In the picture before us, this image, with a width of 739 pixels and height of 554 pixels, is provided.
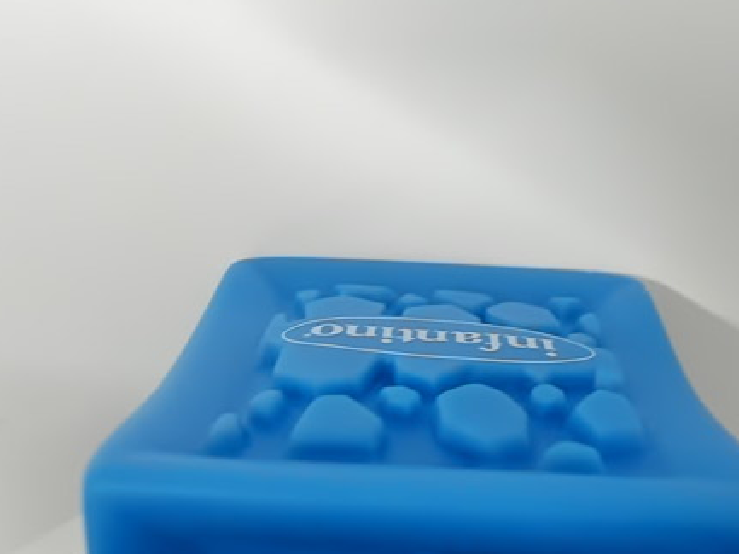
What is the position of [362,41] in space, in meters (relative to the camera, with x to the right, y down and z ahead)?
(-0.001, -0.028, 0.104)

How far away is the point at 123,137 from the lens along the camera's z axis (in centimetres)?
10.9

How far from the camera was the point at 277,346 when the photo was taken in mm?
89

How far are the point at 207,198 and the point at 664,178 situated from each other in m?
0.058

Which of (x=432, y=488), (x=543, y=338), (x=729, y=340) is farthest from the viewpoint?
(x=729, y=340)

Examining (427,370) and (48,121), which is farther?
(48,121)

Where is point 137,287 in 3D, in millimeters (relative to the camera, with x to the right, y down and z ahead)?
(-30, 1, 116)

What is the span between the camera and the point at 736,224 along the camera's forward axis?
0.107 m

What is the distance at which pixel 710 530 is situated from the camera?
68 millimetres

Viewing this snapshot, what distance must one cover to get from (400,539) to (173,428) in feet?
0.072

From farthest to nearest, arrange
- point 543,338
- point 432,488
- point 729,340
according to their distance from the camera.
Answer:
point 729,340 → point 543,338 → point 432,488

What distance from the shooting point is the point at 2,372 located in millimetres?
121

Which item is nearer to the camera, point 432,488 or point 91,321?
point 432,488

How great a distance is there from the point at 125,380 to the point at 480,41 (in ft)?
0.213

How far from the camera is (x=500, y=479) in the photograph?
69 mm

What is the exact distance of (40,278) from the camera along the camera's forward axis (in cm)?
11.6

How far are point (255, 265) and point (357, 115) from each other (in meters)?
0.023

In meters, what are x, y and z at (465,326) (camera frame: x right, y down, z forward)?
(0.010, 0.005, 0.094)

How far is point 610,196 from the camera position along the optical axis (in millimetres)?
107

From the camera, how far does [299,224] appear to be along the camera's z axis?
0.365 feet

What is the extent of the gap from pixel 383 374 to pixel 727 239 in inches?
2.04

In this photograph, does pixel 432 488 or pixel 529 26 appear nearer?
pixel 432 488
